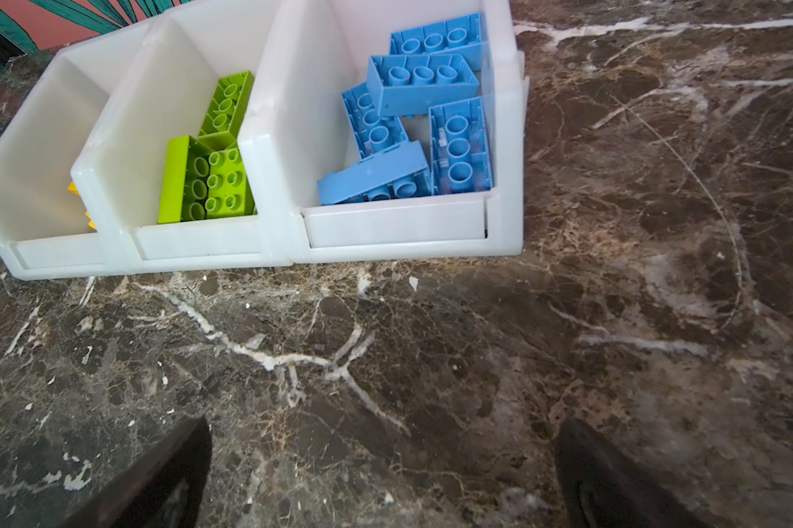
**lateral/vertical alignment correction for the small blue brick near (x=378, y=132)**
0.2 centimetres to the right, 4.5 centimetres up

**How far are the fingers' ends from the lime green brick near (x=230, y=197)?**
19.5 centimetres

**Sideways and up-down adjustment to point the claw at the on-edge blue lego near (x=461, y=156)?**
4.7 centimetres to the right, 3.9 centimetres up

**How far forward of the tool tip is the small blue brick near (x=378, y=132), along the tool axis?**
16.1 centimetres

